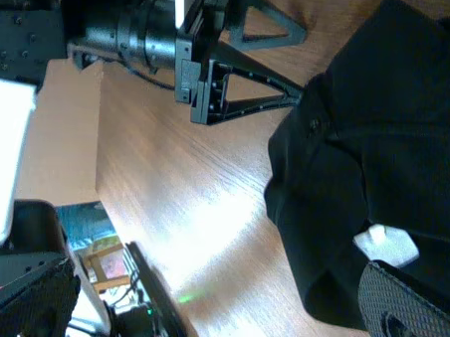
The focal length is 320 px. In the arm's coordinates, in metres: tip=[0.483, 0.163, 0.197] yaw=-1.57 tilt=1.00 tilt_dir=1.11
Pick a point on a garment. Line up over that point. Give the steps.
Garment: pixel (398, 153)
Going straight down, the gripper lands at: (442, 209)
Error right in the image ≈ -0.023 m
Error up in the image ≈ 0.032 m
Image right, in the arm's axes = (cos(yaw), sin(yaw)) = (cos(-1.57), sin(-1.57)) = (0.001, -1.000)
Image up, in the arm's axes = (-sin(yaw), cos(yaw)) = (1.000, 0.001)
Move = error right · image right + error up · image up = -0.023 · (0.001, -1.000) + 0.032 · (1.000, 0.001) = (0.032, 0.023) m
Goal = tip + move = (0.483, 0.163) + (0.032, 0.023) = (0.515, 0.186) m
Length of the move = √(0.032² + 0.023²) = 0.039 m
Lined up to begin with (within 0.02 m)? 0.039 ≥ 0.02, so no
